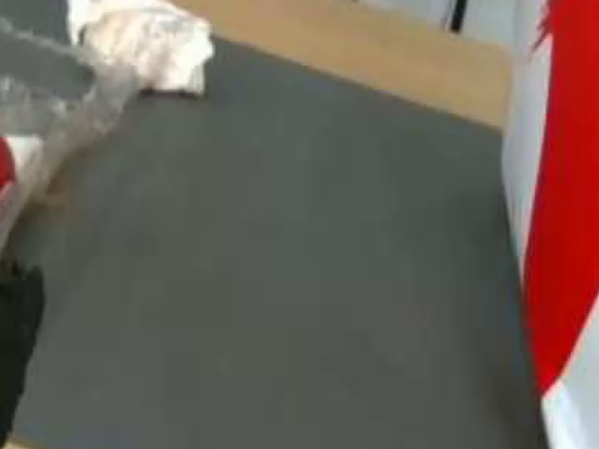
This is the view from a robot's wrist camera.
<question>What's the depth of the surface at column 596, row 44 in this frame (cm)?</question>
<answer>23.9</answer>
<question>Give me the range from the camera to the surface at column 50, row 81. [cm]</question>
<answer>40.9</answer>
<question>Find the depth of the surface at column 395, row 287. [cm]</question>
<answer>36.2</answer>
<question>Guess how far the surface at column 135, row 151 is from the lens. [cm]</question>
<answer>39.6</answer>
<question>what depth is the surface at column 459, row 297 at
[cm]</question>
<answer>37.1</answer>
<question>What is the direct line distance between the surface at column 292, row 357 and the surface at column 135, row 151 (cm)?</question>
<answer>14.8</answer>
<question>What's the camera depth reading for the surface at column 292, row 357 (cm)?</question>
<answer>29.8</answer>
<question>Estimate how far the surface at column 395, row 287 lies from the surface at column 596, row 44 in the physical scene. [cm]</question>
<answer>14.9</answer>
